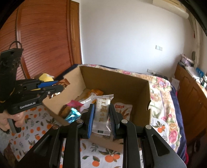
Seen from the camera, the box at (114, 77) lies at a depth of 0.308 meters.
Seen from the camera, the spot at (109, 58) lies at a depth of 1.915 meters.
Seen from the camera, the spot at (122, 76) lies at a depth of 0.291 meters.
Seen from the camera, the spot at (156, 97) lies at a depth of 0.699 meters.
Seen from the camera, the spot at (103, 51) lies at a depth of 1.861 meters.
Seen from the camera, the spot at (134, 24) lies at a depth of 1.194 meters.
